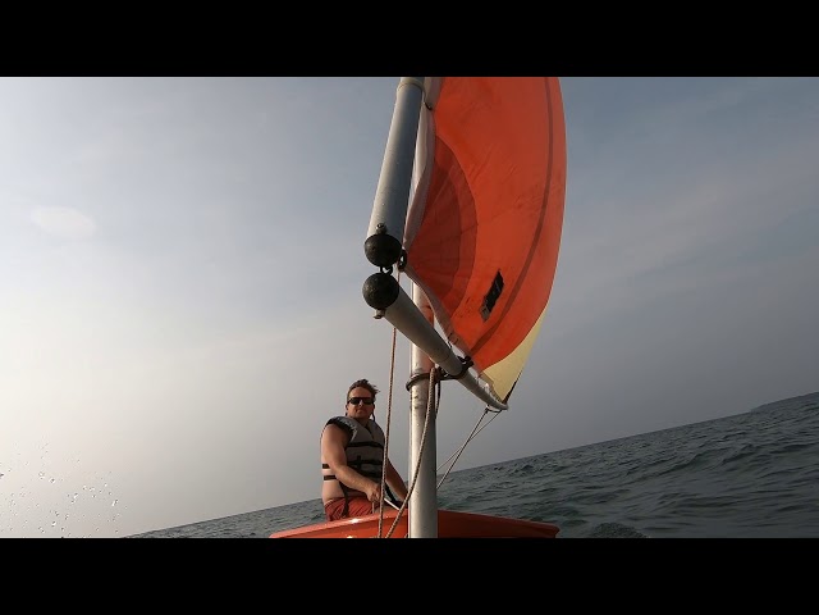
From the lens, the life jacket is about 3.48 m away.
The longest measurement of the dark rectangular patch on sail at (492, 296) is around 0.23 m.
The actual length of the life jacket is close to 0.53 m.
From the viewpoint of this photo, the orange sail at (489, 215) is 2.95 m away.
The distance of the orange boat hull at (444, 527) from the dark rectangular patch on sail at (492, 296) is about 1.02 m.
